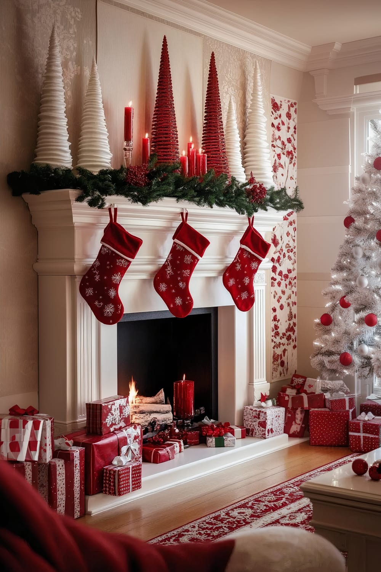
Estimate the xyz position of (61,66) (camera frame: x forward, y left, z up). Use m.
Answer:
(3.18, 0.69, 1.19)

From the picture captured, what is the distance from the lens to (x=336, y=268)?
14.0ft

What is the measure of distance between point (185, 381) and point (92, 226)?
1385 millimetres

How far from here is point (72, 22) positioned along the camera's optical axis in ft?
10.6

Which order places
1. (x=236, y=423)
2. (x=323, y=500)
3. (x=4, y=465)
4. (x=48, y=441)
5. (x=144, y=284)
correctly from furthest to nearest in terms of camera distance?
(x=236, y=423) > (x=144, y=284) > (x=48, y=441) > (x=323, y=500) > (x=4, y=465)

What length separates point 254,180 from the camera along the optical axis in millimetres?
4000

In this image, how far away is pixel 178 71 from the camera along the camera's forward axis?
3.90 meters

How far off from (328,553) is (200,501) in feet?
8.91

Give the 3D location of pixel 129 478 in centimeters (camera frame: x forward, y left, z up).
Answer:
(304, 31, -100)

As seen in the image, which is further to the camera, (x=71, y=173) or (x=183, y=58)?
(x=183, y=58)

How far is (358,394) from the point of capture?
15.5 feet

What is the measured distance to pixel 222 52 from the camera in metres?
4.26

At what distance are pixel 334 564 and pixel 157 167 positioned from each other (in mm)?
2759

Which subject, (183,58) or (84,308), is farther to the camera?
(183,58)

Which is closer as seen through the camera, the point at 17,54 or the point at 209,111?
the point at 17,54

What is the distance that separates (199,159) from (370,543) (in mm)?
2401

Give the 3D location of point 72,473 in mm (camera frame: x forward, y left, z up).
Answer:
(2781, 558, -886)

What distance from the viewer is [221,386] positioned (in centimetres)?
424

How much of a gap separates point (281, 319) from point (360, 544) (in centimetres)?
275

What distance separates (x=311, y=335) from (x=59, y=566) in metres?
4.65

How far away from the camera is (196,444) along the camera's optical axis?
3.91m

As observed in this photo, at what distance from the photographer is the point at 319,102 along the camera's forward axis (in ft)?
16.0

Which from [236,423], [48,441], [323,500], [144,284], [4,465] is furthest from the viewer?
[236,423]
